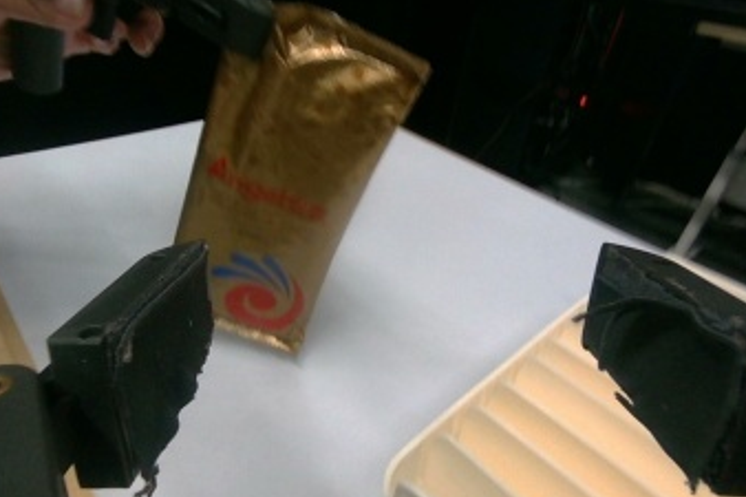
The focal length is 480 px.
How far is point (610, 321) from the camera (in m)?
0.089
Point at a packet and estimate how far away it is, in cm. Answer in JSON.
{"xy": [310, 107], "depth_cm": 21.3}
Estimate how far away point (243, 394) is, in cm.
29.5
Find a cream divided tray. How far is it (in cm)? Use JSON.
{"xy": [537, 447], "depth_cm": 22.9}
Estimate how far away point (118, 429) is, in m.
0.065
